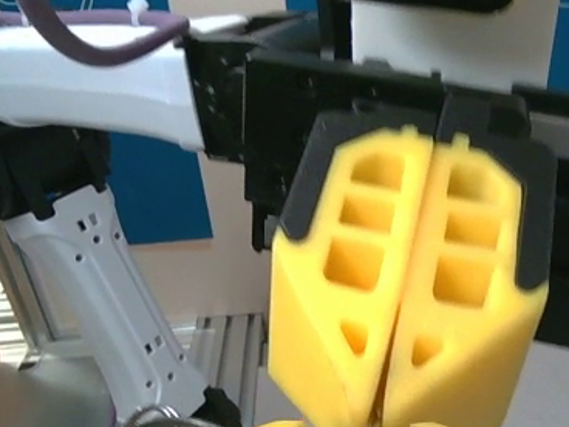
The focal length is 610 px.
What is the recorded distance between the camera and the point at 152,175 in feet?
2.479

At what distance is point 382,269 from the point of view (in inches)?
4.14

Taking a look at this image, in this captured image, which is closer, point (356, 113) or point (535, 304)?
point (535, 304)

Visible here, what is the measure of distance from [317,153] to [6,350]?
0.831 meters

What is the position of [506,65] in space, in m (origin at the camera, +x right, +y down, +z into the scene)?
(0.055, -0.037, 0.147)

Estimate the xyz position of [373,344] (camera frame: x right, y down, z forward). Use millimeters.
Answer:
(14, 21, 96)

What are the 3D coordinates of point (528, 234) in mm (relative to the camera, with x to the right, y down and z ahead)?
(45, 4, 109)

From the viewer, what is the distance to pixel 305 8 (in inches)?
26.07

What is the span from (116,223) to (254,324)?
39.4 cm

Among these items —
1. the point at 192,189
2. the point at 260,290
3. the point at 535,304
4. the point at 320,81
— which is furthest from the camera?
the point at 260,290

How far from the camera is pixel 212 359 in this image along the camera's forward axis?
2.527ft

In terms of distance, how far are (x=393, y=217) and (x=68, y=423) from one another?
690 millimetres

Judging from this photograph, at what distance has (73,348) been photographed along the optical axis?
0.827 m

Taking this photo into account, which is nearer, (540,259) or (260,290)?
(540,259)

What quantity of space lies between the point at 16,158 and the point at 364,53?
1.006 ft

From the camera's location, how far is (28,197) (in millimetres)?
409

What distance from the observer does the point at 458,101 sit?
0.442 feet

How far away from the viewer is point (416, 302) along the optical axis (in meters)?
0.101

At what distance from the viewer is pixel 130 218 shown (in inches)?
30.84

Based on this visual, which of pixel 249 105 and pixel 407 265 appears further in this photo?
pixel 249 105

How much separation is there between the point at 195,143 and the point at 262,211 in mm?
113

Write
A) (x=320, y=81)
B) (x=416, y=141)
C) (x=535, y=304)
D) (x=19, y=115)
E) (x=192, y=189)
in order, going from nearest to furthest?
1. (x=535, y=304)
2. (x=416, y=141)
3. (x=320, y=81)
4. (x=19, y=115)
5. (x=192, y=189)
